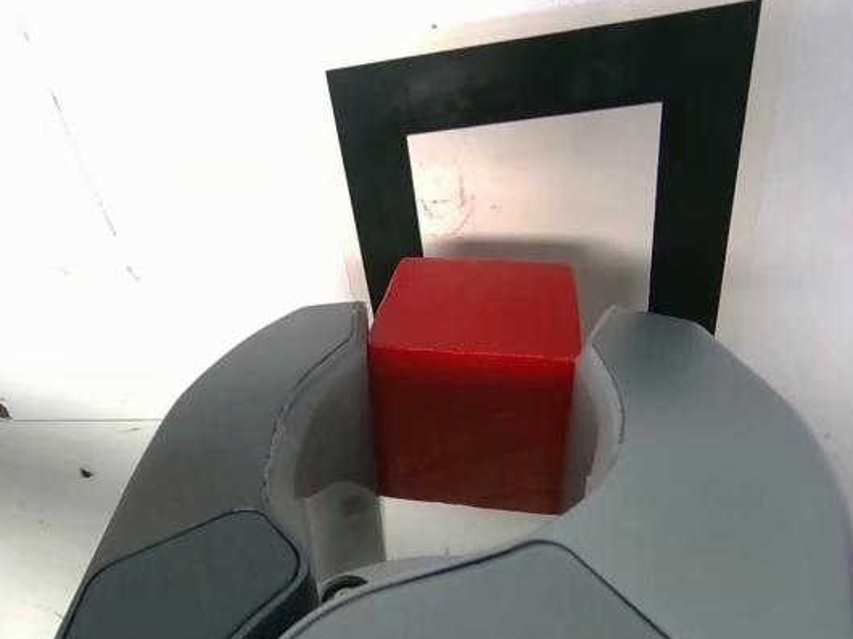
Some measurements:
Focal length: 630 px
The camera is 17 cm above the table.
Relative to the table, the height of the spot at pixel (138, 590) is 13 cm.
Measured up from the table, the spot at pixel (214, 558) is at 12 cm.
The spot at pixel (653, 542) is 12 cm above the table.
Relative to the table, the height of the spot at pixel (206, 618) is 13 cm.
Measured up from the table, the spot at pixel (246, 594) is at 13 cm.
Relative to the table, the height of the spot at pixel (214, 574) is 13 cm.
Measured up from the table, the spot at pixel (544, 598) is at 13 cm.
